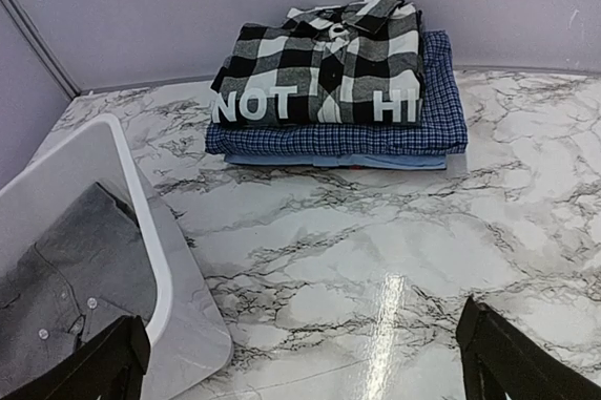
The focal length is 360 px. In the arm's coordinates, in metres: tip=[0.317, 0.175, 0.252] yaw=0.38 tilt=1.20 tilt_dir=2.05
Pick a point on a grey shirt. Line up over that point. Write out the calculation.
Grey shirt: at (85, 275)
Spot straight below the gripper: (364, 393)
Offset right in the picture ≈ -0.308 m
Offset up in the picture ≈ 0.119 m
Picture right, in the arm's axes = (cos(yaw), sin(yaw)) = (cos(0.38), sin(0.38)) = (0.929, 0.371)
Picture up, in the arm's axes = (-sin(yaw), cos(yaw)) = (-0.371, 0.929)
Move = offset right × picture right + offset up × picture up = -0.308 × (0.929, 0.371) + 0.119 × (-0.371, 0.929) = (-0.330, -0.004) m
Target = tip + move = (0.317, 0.175) + (-0.330, -0.004) = (-0.013, 0.171) m
Distance to move = √((-0.330)² + (-0.004)²) = 0.330 m
Lined up before moving (within 0.02 m)? 0.330 ≥ 0.02, so no
